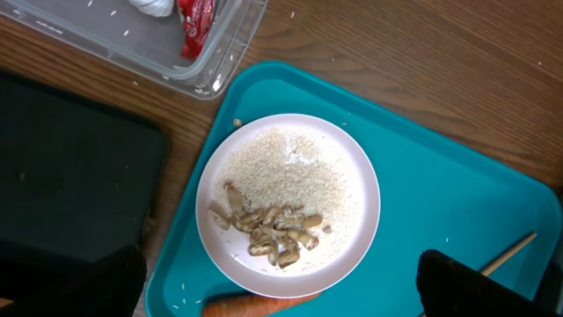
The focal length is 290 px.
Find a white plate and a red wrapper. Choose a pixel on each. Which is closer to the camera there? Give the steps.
White plate: at (300, 282), depth ≈ 30.0 cm
Red wrapper: at (194, 31), depth ≈ 24.7 cm
Depths: 24.7 < 30.0
Answer: red wrapper
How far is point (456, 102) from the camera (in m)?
0.326
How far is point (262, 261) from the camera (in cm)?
29.8
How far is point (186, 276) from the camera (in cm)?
29.6
